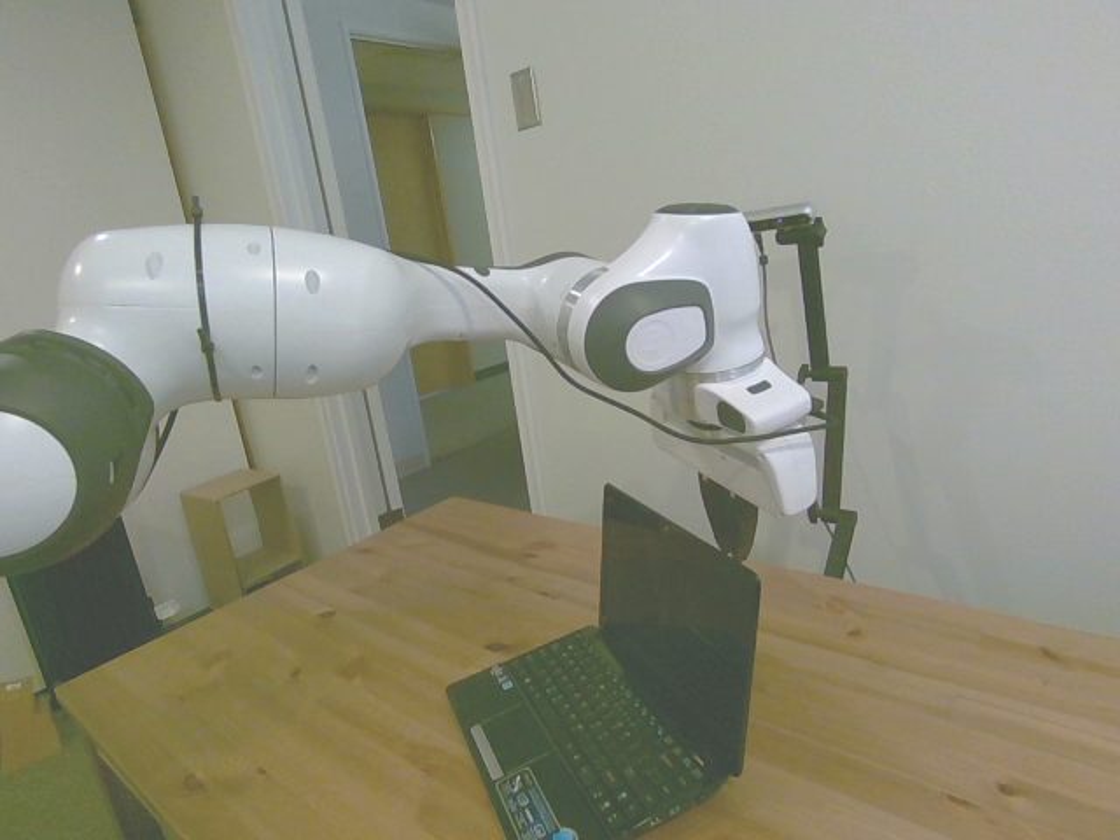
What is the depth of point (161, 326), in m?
0.37
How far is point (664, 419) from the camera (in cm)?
69.6
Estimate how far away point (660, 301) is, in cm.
50.3
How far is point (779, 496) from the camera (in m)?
0.56
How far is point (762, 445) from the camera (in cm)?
55.2
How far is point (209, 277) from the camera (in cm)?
38.1
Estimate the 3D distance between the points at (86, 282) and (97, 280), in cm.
0.6
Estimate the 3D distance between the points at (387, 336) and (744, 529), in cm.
39.3
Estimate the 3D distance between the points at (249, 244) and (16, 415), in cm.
14.8
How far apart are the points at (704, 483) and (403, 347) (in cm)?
35.2
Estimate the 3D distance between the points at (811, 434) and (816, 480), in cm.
3.9
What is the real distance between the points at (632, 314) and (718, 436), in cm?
17.8
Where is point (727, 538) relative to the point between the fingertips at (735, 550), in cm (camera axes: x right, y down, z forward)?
-0.8, -1.2, 0.5
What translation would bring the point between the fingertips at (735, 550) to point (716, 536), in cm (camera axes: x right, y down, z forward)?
-1.9, -1.4, 0.2
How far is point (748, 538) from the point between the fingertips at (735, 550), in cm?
3.7
